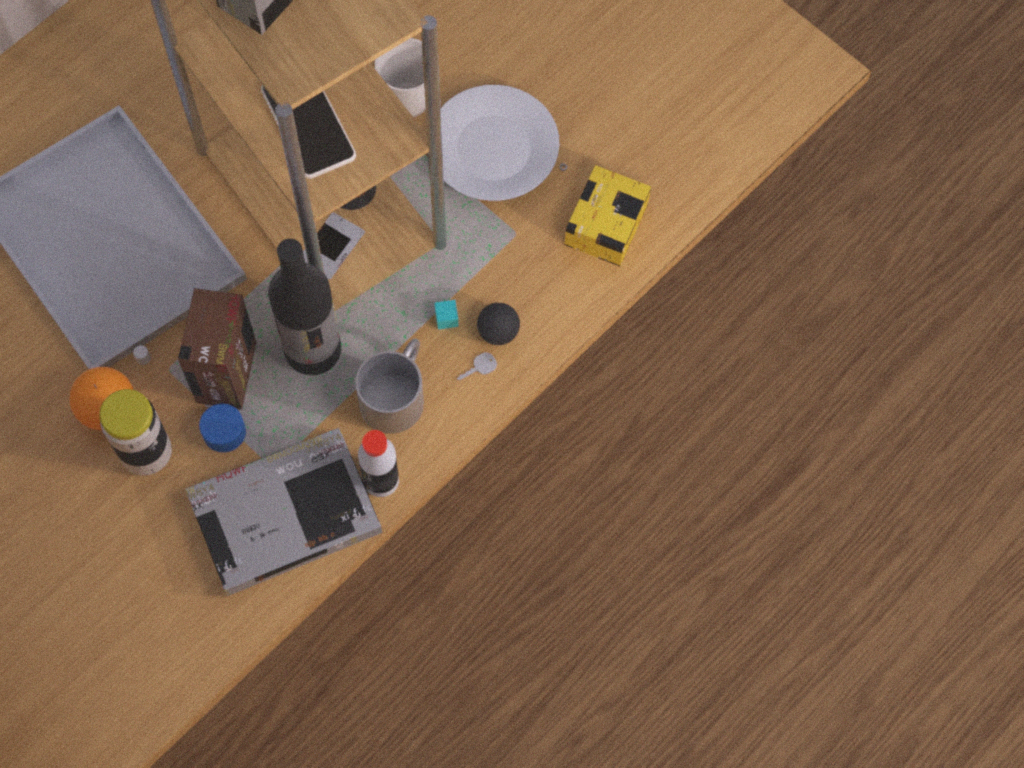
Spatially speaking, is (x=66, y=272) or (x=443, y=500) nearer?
(x=66, y=272)

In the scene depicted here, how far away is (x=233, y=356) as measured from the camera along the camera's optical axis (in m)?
2.223

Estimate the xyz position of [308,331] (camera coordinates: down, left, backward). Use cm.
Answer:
(-6.5, 25.2, -221.4)

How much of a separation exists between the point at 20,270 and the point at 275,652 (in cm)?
99.5

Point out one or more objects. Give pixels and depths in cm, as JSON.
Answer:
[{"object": "card", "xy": [336, 242], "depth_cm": 240.9}, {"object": "cylinder", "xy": [222, 428], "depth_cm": 228.4}]

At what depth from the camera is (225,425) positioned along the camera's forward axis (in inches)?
89.99

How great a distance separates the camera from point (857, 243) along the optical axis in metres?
3.422

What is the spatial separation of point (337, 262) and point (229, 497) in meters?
0.359

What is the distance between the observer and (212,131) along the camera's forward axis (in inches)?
97.61

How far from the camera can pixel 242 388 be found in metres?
2.311

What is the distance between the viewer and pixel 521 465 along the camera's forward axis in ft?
10.660

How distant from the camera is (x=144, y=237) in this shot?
2415 mm

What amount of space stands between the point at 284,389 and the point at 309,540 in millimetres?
220

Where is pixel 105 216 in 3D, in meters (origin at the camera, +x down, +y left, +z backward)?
(-0.227, 0.551, -2.426)

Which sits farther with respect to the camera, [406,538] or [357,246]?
[406,538]

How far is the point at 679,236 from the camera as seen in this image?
2.431 meters

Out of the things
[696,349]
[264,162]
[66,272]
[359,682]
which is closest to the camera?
[264,162]

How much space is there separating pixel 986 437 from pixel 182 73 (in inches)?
67.42
